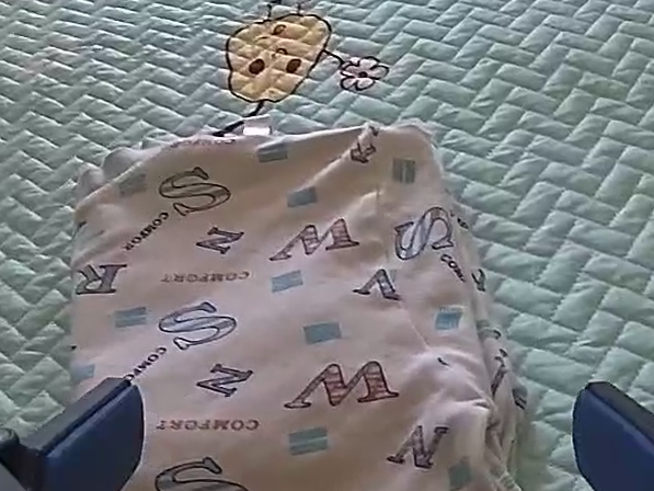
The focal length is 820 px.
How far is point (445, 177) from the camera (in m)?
0.41
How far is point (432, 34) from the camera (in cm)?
50.0
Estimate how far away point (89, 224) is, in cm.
38.7
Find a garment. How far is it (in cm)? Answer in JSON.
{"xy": [290, 297], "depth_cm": 33.6}
